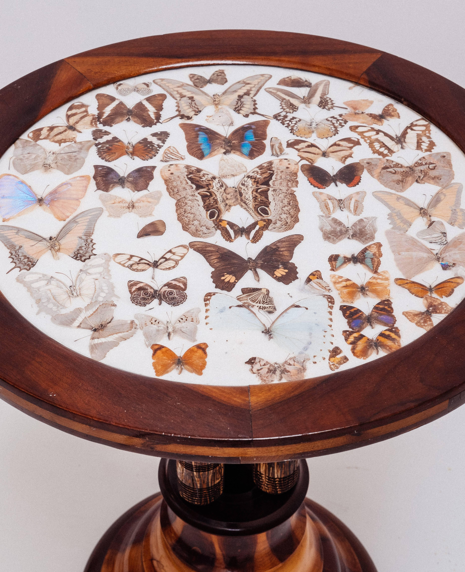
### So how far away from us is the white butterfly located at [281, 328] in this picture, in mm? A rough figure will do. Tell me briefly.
993 mm, roughly.

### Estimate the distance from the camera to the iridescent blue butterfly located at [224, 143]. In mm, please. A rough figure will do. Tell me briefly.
Roughly 1190 mm from the viewpoint.

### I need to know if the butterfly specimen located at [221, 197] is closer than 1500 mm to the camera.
yes

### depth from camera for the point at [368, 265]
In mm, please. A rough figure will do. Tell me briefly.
Approximately 1053 mm.

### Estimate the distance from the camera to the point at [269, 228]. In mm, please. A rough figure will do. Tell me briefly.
1097 mm or so.

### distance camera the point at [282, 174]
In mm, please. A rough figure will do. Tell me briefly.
Estimated at 1155 mm.

